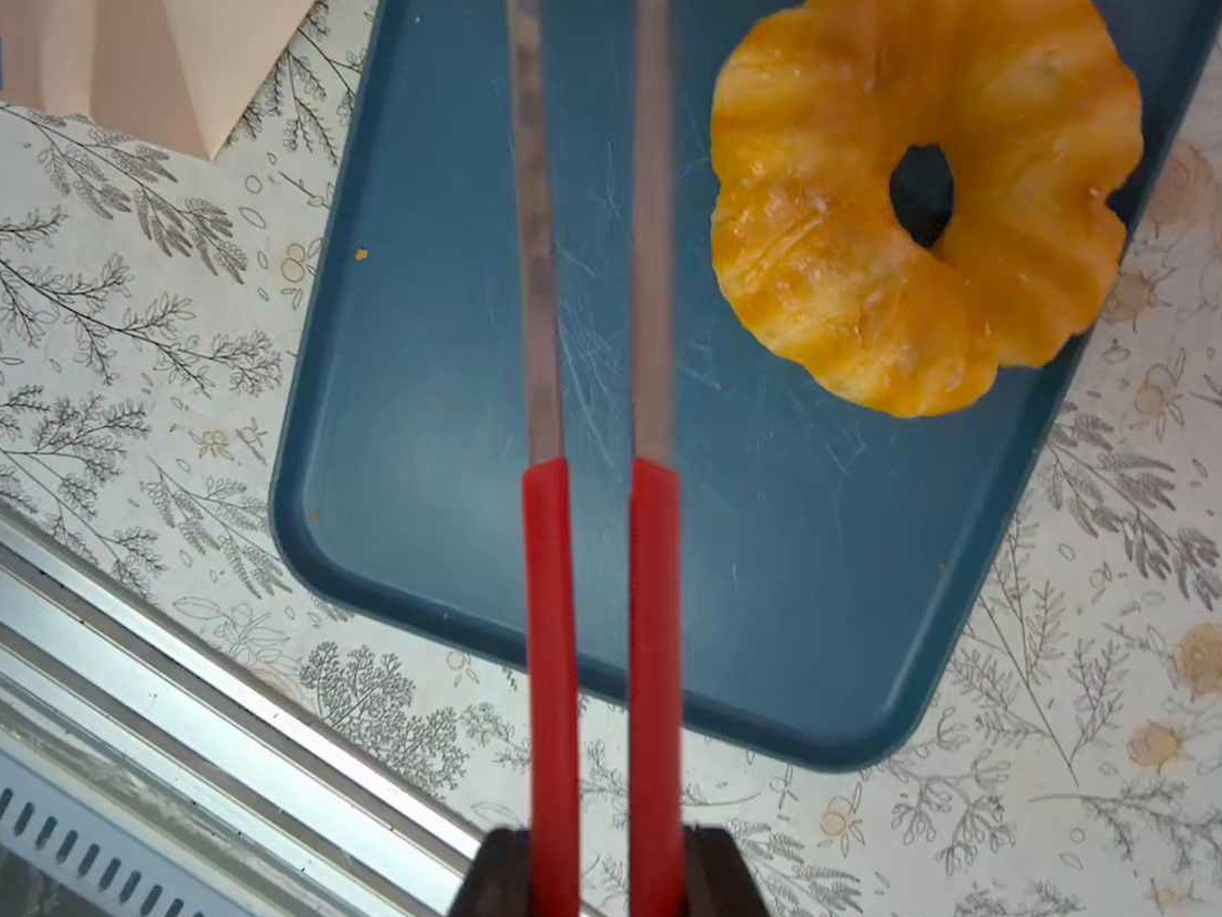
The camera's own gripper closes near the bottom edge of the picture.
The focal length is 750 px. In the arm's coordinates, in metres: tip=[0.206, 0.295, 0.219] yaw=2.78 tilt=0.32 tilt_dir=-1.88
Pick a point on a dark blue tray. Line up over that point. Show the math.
Dark blue tray: pixel (846, 508)
Going straight down, the gripper lands at: (594, 887)
Offset right in the picture ≈ 0.096 m
Offset up in the picture ≈ 0.003 m
Picture right, in the arm's axes = (cos(yaw), sin(yaw)) = (cos(2.78), sin(2.78)) = (-0.935, 0.354)
Picture up, in the arm's axes = (-sin(yaw), cos(yaw)) = (-0.354, -0.935)
Move = offset right × picture right + offset up × picture up = 0.096 × (-0.935, 0.354) + 0.003 × (-0.354, -0.935) = (-0.091, 0.031) m
Target = tip + move = (0.206, 0.295) + (-0.091, 0.031) = (0.115, 0.326) m
Distance to move = √((-0.091)² + 0.031²) = 0.096 m
Lined up before the move (within 0.02 m)? 0.096 ≥ 0.02, so no
